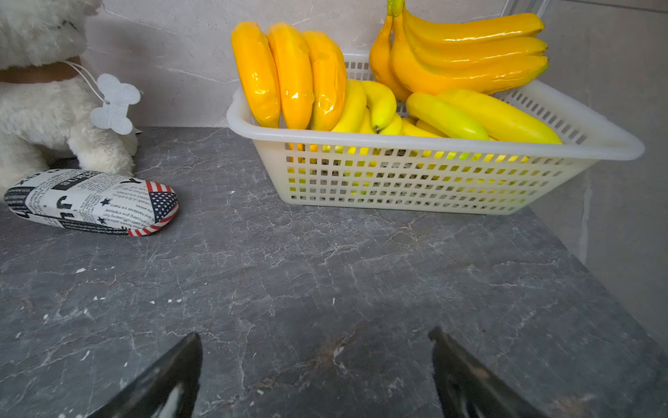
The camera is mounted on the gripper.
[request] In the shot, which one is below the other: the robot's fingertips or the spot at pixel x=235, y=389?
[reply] The spot at pixel x=235, y=389
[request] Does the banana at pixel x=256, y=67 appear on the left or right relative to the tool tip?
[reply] Left
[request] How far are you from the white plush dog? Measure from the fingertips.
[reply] 330 millimetres
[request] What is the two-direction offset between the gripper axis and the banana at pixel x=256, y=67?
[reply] Left by 57 millimetres, then up by 100 millimetres
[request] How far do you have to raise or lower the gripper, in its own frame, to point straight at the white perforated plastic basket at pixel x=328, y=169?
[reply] Up by 23 millimetres
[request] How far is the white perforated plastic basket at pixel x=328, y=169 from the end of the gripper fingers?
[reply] 146 millimetres
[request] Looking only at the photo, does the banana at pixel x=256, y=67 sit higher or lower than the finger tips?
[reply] Higher
